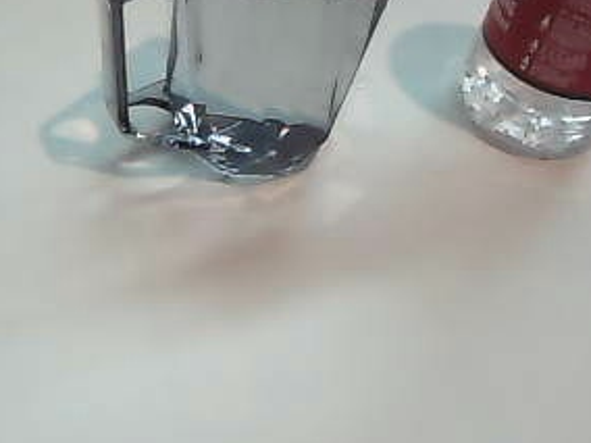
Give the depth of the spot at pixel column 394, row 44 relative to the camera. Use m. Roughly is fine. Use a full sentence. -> The z-distance from the camera to the spot at pixel column 394, row 44 is 0.45 meters.
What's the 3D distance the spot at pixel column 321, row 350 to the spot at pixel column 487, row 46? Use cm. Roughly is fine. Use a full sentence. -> The distance separating the spot at pixel column 321, row 350 and the spot at pixel column 487, row 46 is roughly 15 centimeters.
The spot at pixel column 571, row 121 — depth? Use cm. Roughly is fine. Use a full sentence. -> The spot at pixel column 571, row 121 has a depth from the camera of 40 centimeters.
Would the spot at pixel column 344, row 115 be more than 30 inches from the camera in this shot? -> No.
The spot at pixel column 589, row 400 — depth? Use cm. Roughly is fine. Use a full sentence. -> Looking through the camera, the spot at pixel column 589, row 400 is about 35 centimeters away.
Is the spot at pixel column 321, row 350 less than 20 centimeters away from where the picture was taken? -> No.
